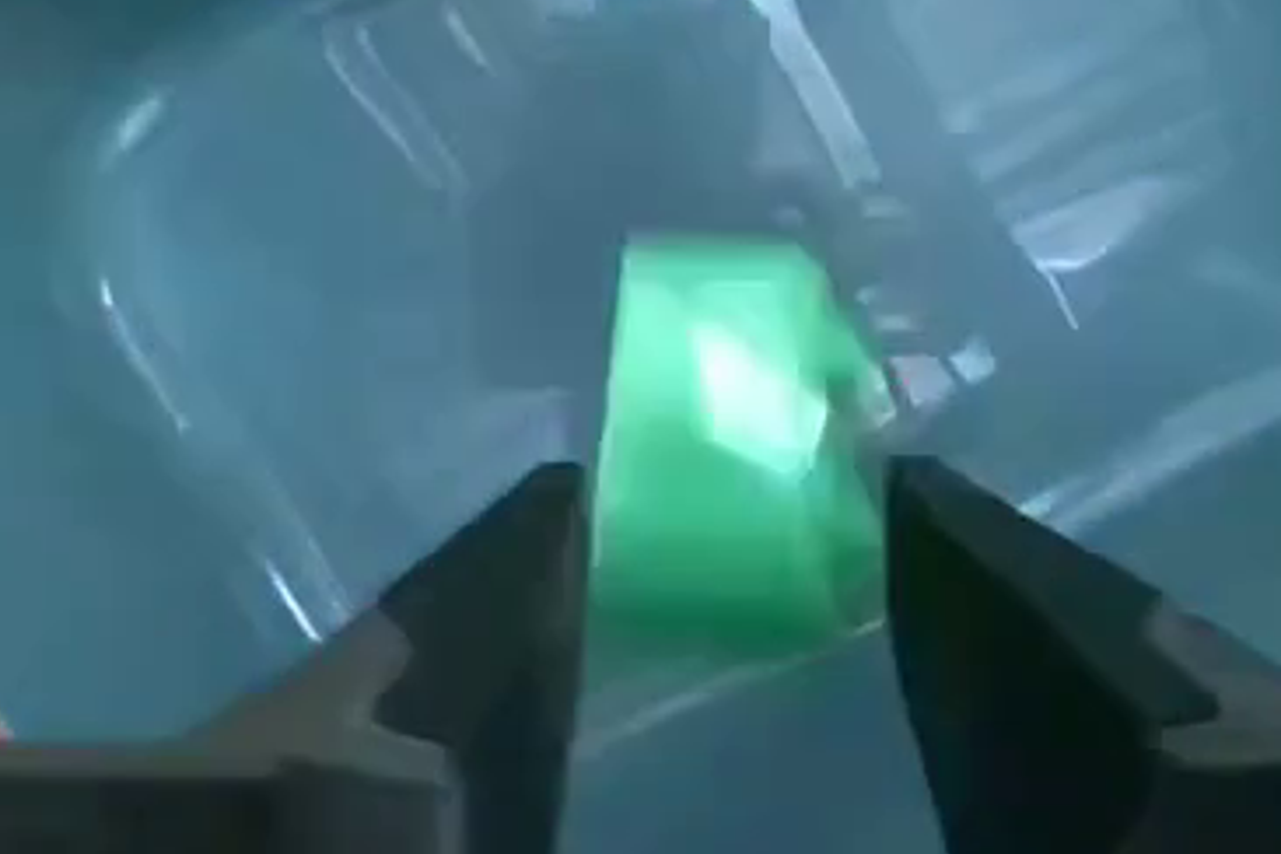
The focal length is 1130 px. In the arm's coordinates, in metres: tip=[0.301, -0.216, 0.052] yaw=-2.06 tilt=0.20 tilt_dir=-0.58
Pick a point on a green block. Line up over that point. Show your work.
Green block: at (715, 488)
Spot straight below the gripper: (725, 511)
Error right in the image ≈ -0.001 m
Error up in the image ≈ 0.004 m
Image right, in the arm's axes = (cos(yaw), sin(yaw)) = (cos(-2.06), sin(-2.06)) = (-0.470, -0.883)
Image up, in the arm's axes = (-sin(yaw), cos(yaw)) = (0.883, -0.470)
Move = error right · image right + error up · image up = -0.001 · (-0.470, -0.883) + 0.004 · (0.883, -0.470) = (0.004, -0.001) m
New position = tip + move = (0.301, -0.216) + (0.004, -0.001) = (0.305, -0.217) m
Length of the move = √(0.004² + (-0.001)²) = 0.004 m
Lined up already (within 0.02 m)? 0.004 < 0.02, so yes
